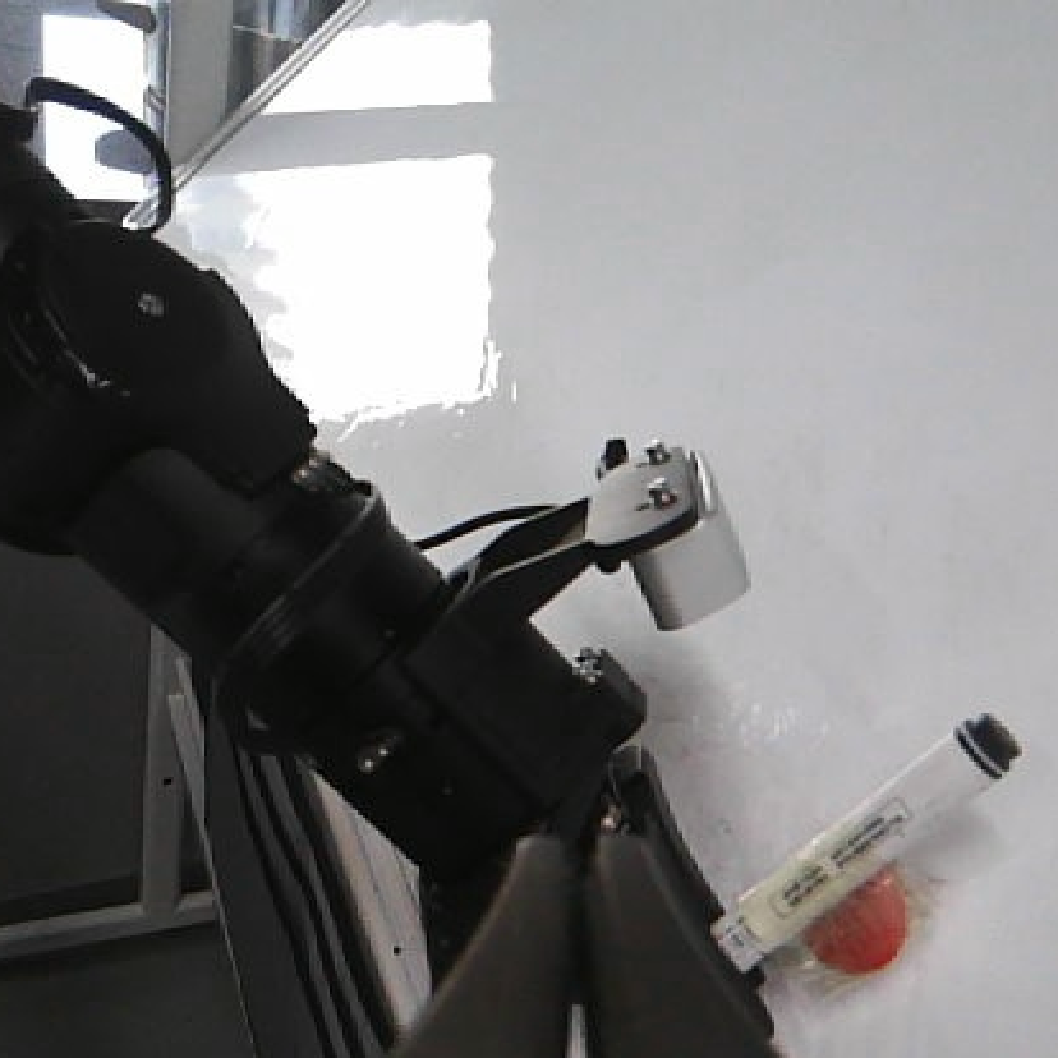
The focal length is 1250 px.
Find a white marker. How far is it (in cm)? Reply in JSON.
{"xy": [974, 755], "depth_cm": 33.0}
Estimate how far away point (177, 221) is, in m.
0.770
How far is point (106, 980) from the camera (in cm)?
129.8
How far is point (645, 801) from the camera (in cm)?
31.1
